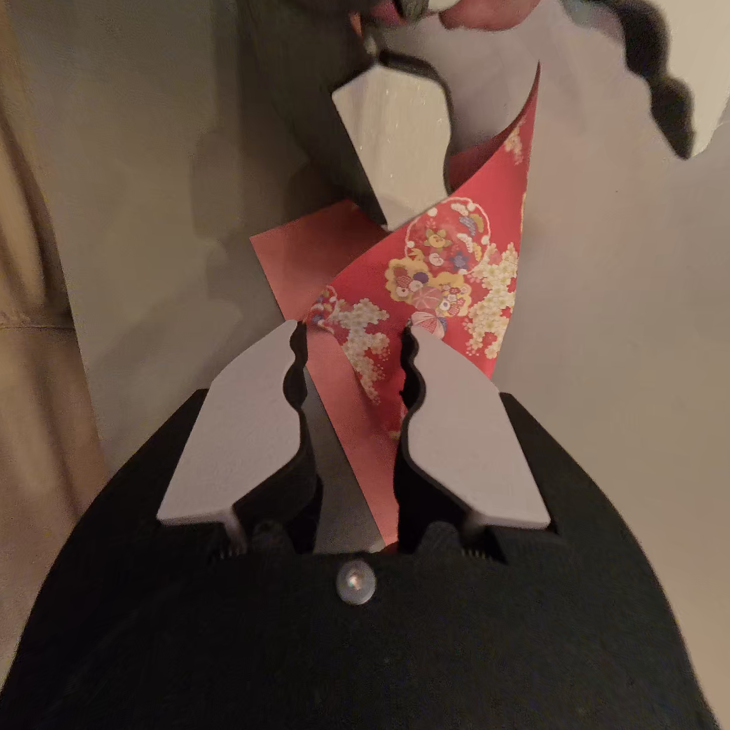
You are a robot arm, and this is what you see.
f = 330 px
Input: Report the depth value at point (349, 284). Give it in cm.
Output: Around 13.8 cm.
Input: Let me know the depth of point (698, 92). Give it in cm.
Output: Depth: 9.0 cm.
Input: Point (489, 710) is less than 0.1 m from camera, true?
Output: Yes
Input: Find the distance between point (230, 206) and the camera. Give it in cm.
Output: Somewhere near 14.3 cm.
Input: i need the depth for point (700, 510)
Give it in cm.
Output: About 17.0 cm.
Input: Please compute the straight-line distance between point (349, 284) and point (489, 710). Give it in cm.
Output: Close to 12.5 cm.
